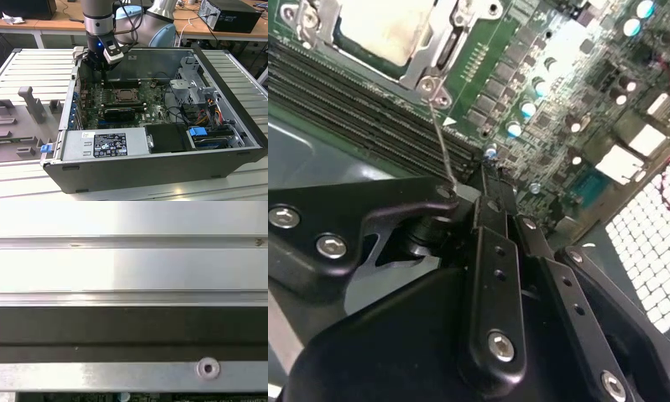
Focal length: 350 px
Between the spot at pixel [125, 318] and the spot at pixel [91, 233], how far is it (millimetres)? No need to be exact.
198
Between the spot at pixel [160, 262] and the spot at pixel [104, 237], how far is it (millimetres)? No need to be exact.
44
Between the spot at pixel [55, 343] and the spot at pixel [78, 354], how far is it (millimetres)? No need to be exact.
6
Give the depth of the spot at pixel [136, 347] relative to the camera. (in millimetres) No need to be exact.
75
